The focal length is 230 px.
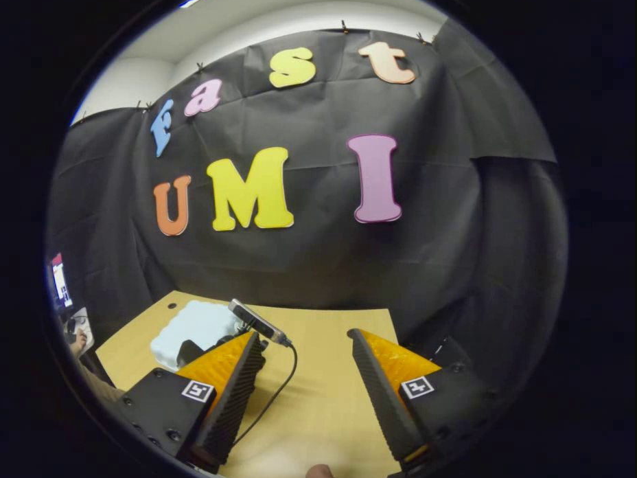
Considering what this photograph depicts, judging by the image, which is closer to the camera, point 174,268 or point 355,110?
point 355,110

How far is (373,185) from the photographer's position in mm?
722

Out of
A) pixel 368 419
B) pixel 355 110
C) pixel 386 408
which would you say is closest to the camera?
pixel 386 408

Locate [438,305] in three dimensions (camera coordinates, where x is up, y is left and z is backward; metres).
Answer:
(-0.294, -0.495, -0.789)

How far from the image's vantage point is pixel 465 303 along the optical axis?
0.781 metres

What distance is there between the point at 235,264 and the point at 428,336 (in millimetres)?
920

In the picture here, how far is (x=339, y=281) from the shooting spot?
0.828 meters

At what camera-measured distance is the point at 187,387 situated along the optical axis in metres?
0.062

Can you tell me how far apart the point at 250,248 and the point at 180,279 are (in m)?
0.510

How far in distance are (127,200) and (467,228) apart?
171.1 cm

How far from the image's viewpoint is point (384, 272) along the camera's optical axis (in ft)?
2.604

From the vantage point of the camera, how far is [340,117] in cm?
68.9

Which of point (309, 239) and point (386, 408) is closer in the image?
point (386, 408)

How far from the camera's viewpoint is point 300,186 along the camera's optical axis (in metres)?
0.768

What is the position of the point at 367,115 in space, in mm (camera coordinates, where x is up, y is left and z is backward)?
(494, -178, -672)

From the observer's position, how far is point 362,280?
81.2 cm

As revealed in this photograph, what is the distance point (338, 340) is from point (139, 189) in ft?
4.372

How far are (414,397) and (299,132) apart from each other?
83.9 cm

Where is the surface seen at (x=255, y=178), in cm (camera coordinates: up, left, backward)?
(26.0, 22.7, -78.7)

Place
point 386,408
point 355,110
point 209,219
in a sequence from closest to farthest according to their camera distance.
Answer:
point 386,408 < point 355,110 < point 209,219

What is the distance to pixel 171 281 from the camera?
1.029 m

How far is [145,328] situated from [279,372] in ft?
2.029

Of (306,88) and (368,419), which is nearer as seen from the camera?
(368,419)
